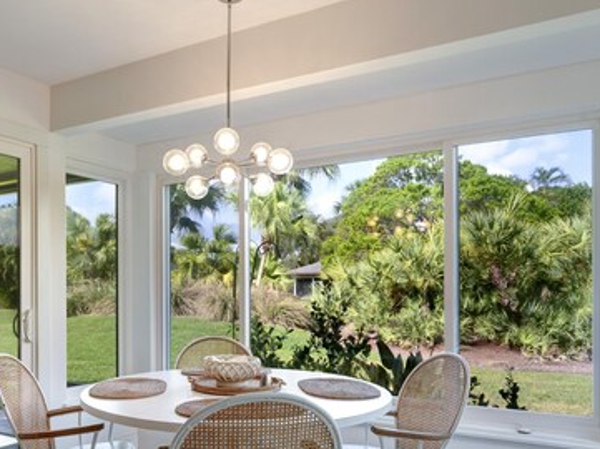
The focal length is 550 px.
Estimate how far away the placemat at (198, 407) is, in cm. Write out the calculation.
Edges: (178, 416), (214, 398)
Actual span ~ 16.1 cm
Span in the image = sqrt((214 - 178)**2 + (416 - 398)**2) = 40 px
Depth = focal length * actual span / span in the image = 550 * 16.1 / 40 = 221.4 cm
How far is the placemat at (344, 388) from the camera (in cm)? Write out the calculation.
Edges: (299, 388), (379, 388)
Actual span ~ 37.4 cm
Span in the image = 379 - 299 = 80 px
Depth = focal length * actual span / span in the image = 550 * 37.4 / 80 = 257.1 cm
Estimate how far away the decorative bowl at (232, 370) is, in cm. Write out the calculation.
Edges: (202, 368), (263, 368)
Actual span ~ 28.6 cm
Span in the image = 263 - 202 = 61 px
Depth = focal length * actual span / span in the image = 550 * 28.6 / 61 = 257.9 cm
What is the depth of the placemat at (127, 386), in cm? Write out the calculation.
Edges: (88, 388), (166, 388)
Actual span ~ 37.0 cm
Span in the image = 166 - 88 = 78 px
Depth = focal length * actual span / span in the image = 550 * 37.0 / 78 = 260.9 cm
